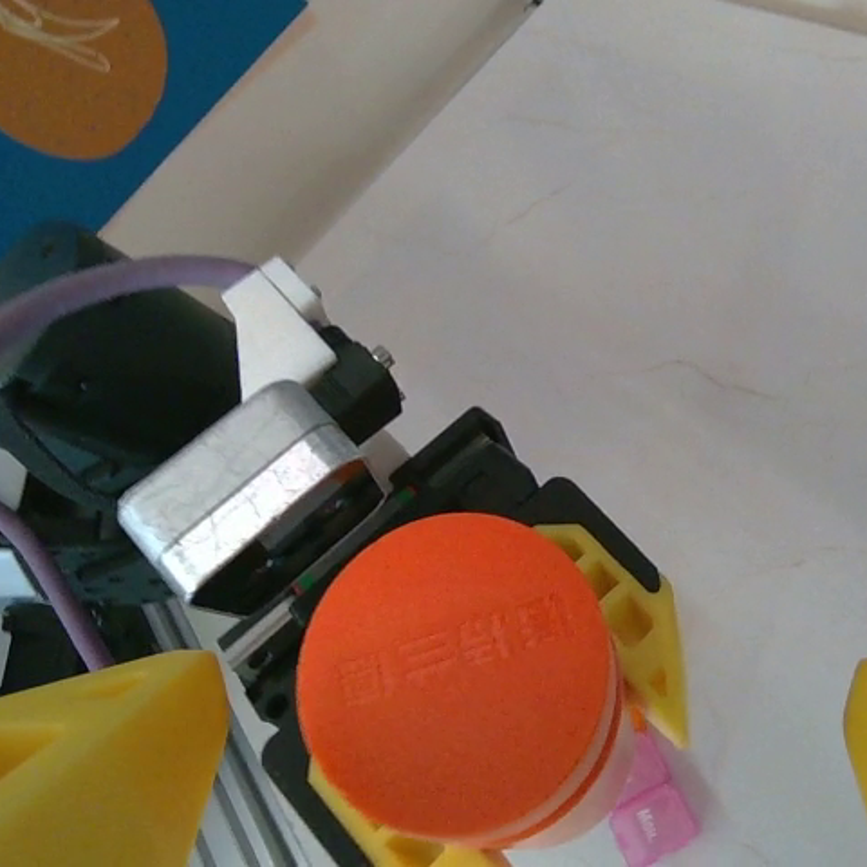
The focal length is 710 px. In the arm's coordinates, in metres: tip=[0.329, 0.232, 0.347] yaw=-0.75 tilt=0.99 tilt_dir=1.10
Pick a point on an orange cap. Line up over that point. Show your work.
Orange cap: at (454, 672)
Going straight down, the gripper lands at: (562, 695)
Error right in the picture ≈ -0.015 m
Error up in the picture ≈ 0.003 m
Picture right, in the arm's axes = (cos(yaw), sin(yaw)) = (cos(-0.75), sin(-0.75)) = (0.732, -0.682)
Picture up, in the arm's axes = (-sin(yaw), cos(yaw)) = (0.682, 0.732)
Move = error right × picture right + error up × picture up = -0.015 × (0.732, -0.682) + 0.003 × (0.682, 0.732) = (-0.009, 0.012) m
Target = tip + move = (0.329, 0.232) + (-0.009, 0.012) = (0.320, 0.244) m
Distance to move = √((-0.009)² + 0.012²) = 0.015 m
Lined up to begin with (within 0.02 m)? 0.015 < 0.02, so yes
